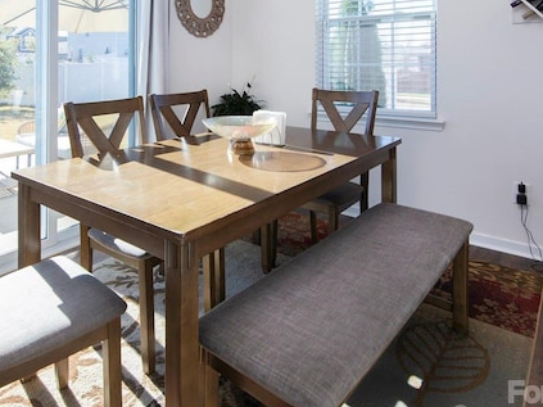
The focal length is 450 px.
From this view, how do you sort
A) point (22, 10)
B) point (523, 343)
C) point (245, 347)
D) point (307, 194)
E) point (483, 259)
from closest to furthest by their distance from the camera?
point (245, 347)
point (307, 194)
point (523, 343)
point (22, 10)
point (483, 259)

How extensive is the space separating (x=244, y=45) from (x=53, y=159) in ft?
6.49

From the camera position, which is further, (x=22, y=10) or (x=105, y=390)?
(x=22, y=10)

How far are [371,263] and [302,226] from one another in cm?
188

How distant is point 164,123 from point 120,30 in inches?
31.7

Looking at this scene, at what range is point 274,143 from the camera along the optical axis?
7.17 feet

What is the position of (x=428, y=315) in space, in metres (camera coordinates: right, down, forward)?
(0.74, 0.53, 2.28)

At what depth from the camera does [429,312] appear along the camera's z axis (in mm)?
2305

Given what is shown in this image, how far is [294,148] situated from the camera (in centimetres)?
212

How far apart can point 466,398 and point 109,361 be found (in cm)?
127

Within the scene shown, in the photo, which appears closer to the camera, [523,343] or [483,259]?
[523,343]

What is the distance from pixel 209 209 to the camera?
124 cm

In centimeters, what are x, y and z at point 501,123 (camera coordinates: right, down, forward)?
(141, -50, 292)

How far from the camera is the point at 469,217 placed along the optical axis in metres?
3.16

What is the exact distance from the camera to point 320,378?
41.6 inches

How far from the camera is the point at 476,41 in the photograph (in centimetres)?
290

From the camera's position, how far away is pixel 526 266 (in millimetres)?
2855

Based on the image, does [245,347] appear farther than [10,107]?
No

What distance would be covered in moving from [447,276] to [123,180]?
1.95 meters

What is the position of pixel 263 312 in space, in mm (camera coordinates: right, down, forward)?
(-24, 299, 1262)

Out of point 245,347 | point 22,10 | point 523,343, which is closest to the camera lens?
point 245,347

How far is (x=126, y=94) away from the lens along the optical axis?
3172 millimetres

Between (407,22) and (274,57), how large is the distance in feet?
3.58
